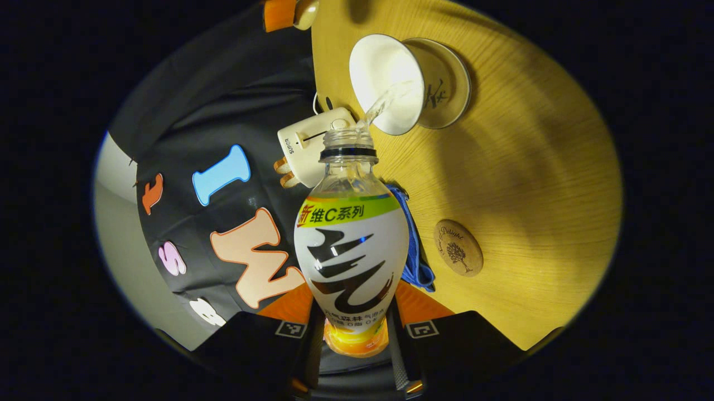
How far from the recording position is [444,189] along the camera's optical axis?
19.1 centimetres

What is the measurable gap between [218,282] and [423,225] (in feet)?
2.76

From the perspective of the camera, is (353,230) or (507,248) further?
(507,248)

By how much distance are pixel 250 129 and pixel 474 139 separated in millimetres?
732

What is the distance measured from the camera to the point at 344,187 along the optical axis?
82 millimetres

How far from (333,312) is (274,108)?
30.36 inches

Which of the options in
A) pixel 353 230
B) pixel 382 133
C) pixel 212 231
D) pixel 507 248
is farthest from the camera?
pixel 212 231

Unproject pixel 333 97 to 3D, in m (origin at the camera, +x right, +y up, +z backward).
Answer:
(-0.071, 0.335, -0.416)

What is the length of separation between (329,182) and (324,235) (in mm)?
30

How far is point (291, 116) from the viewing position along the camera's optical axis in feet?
1.92

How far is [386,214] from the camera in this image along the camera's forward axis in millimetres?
77

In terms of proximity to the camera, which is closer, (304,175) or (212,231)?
(304,175)

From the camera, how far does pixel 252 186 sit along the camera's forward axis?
1.914 ft

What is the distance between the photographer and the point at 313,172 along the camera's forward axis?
36.3 centimetres

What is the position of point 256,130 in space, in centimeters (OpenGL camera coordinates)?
(-39.5, 32.0, -56.0)

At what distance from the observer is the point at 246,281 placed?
1.806ft

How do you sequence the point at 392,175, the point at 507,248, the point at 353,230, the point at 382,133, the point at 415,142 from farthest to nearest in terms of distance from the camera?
the point at 392,175 → the point at 382,133 → the point at 415,142 → the point at 507,248 → the point at 353,230

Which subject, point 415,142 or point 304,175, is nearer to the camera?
point 415,142

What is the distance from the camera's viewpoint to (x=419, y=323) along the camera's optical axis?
0.06m

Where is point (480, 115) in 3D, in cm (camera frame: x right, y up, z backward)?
(9.0, 7.4, -9.4)

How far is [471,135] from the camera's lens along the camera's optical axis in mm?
115

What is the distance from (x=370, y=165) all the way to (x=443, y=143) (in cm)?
11.0

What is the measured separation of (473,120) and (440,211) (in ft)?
0.48
